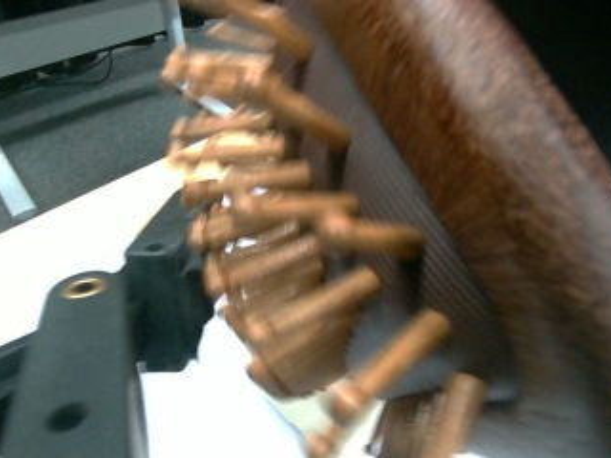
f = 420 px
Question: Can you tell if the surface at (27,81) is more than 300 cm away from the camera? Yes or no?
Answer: No.

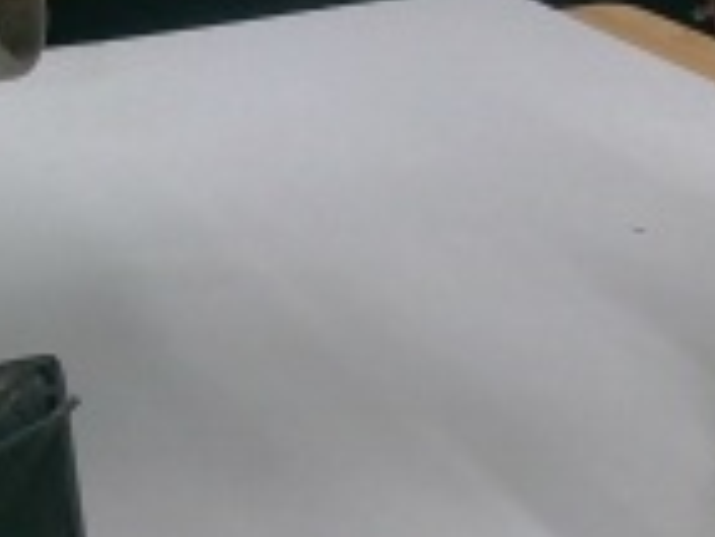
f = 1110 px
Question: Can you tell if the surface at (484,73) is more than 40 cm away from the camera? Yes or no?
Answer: Yes.

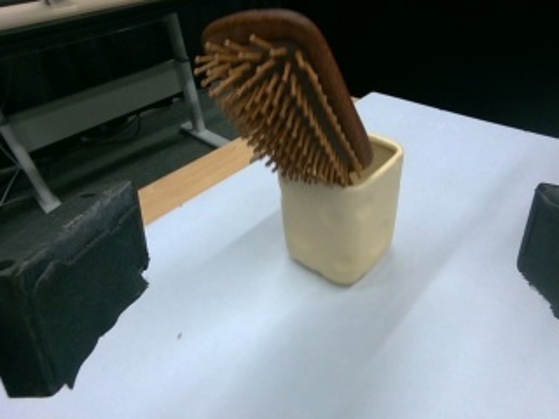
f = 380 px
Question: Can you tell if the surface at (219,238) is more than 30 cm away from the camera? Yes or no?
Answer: Yes.

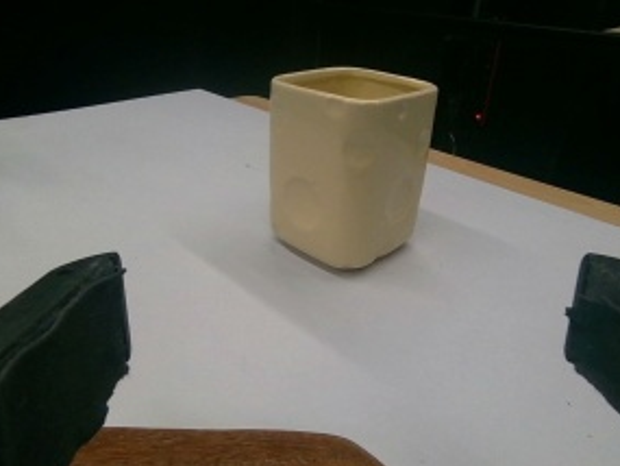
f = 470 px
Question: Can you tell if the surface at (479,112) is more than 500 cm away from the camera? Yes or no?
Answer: No.

